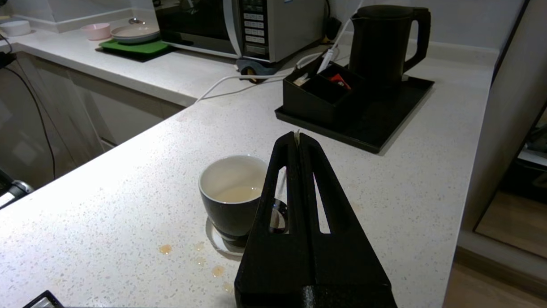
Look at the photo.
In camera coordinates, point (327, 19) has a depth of 1.027 meters.
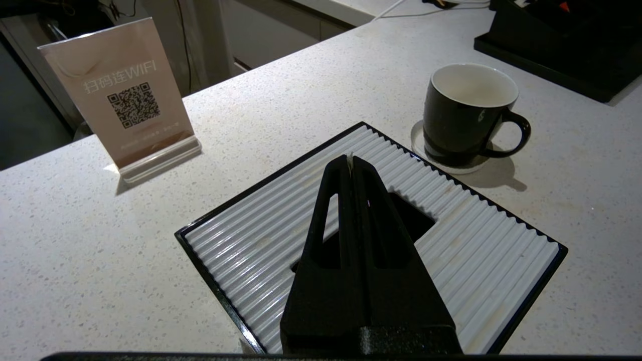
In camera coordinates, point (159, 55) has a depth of 0.349 meters.
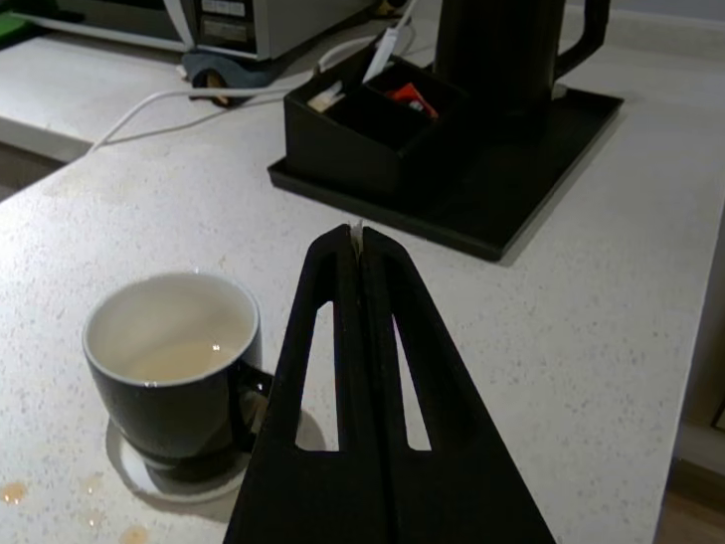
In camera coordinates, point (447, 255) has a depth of 0.552 meters.
